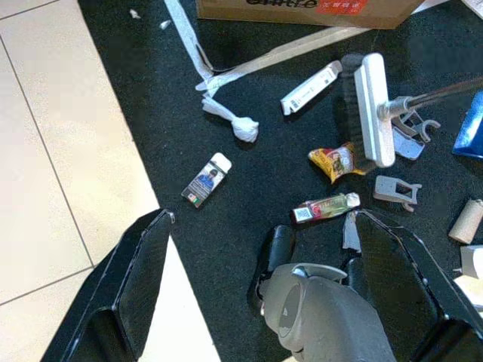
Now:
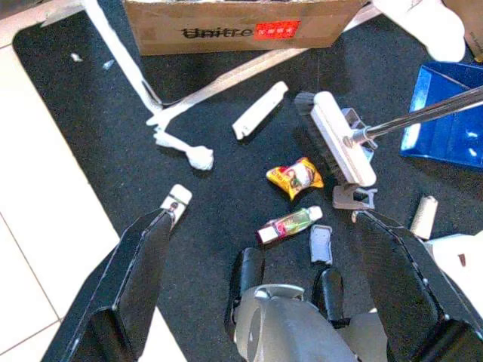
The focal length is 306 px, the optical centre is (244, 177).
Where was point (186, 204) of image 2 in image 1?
[224, 173]
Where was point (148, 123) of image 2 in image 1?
[197, 88]
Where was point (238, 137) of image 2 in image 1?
[286, 113]
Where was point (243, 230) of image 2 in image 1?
[278, 207]
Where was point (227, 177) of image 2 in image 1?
[269, 152]
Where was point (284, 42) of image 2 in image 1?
[346, 19]
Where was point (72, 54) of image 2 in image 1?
[130, 10]
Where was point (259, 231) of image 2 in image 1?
[294, 211]
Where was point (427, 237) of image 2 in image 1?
[468, 242]
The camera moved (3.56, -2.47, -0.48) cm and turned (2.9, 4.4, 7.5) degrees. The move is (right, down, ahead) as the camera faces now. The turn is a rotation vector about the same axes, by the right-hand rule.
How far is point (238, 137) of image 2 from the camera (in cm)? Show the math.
Same point in image 1: (286, 113)
Lens distortion: small
With the camera's turn undone = (286, 113) rotated by (-2.9, -4.4, -7.5) degrees = (254, 126)
Shift in x = 254 - 238 = 16 px
Pixels from centre = 254 - 244 = 10 px
Depth = (focal length * move right - pixels from centre * move ahead) / shift = (306 * 3.56 - 10 * (-0.48)) / 16 = (1089.36 - (-4.8)) / 16 = 1094.16 / 16 = 68.4 cm
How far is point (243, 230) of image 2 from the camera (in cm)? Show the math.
Same point in image 1: (278, 207)
Lens distortion: small
With the camera's turn undone = (278, 207) rotated by (-2.9, -4.4, -7.5) degrees = (259, 219)
Shift in x = 259 - 243 = 16 px
Pixels from centre = 259 - 244 = 15 px
Depth = (focal length * move right - pixels from centre * move ahead) / shift = (306 * 3.56 - 15 * (-0.48)) / 16 = (1089.36 - (-7.2)) / 16 = 1096.56 / 16 = 68.5 cm
